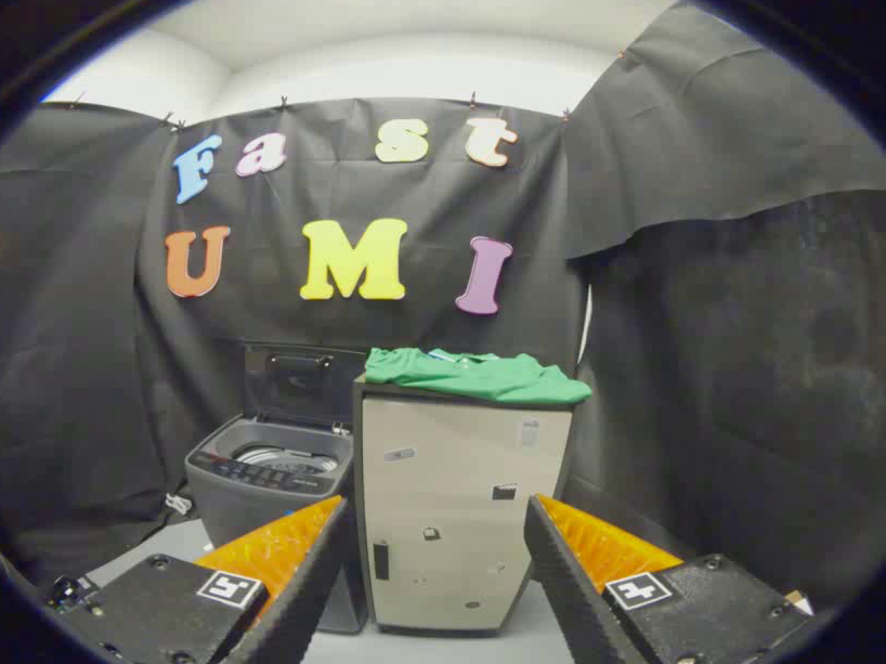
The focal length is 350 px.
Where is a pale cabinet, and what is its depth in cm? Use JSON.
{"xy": [452, 513], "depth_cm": 59.9}
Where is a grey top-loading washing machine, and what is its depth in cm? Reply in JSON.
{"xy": [268, 481], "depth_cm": 55.2}
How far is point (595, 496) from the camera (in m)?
1.026
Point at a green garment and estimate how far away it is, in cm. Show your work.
Position in the image: (479, 373)
Edge pixels: (364, 372), (582, 381)
Span in the image = √((582 - 364)² + (381 - 372)²) = 218 px
True span ≈ 37.5 cm
Distance from the camera = focal length · true span / span in the image = 350 · 37.5 / 218 = 60.2 cm
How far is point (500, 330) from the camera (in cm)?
118.5
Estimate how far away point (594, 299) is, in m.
1.047
